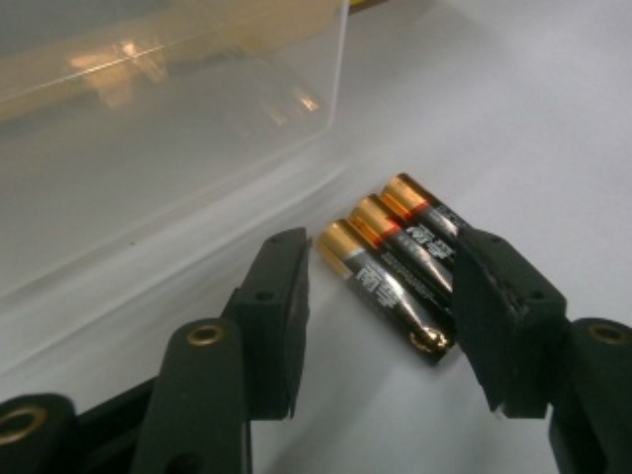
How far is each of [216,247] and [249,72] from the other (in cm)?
9.0

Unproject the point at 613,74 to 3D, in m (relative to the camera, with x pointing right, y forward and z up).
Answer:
(0.145, 0.200, 0.080)

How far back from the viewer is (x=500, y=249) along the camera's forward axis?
0.084 m

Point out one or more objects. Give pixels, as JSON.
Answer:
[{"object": "pulled-out clear drawer", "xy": [119, 149]}]

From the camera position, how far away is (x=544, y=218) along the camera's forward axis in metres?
0.150

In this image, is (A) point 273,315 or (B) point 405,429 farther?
(B) point 405,429

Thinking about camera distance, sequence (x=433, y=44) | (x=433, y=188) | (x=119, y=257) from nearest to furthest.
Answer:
(x=119, y=257)
(x=433, y=188)
(x=433, y=44)

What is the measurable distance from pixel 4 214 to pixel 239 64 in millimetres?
107

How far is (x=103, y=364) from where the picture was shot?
0.117 m

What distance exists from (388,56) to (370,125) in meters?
0.050

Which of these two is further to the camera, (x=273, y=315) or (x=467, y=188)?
(x=467, y=188)

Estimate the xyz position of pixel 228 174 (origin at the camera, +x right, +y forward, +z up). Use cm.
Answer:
(-3.1, 15.5, 2.2)

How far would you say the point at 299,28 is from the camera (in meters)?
0.206

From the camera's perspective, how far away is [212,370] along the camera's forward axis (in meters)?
0.063

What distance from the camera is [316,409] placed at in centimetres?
11.2

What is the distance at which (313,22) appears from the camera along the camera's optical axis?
0.683 ft

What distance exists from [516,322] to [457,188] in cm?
9.5

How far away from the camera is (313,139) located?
16.7 centimetres
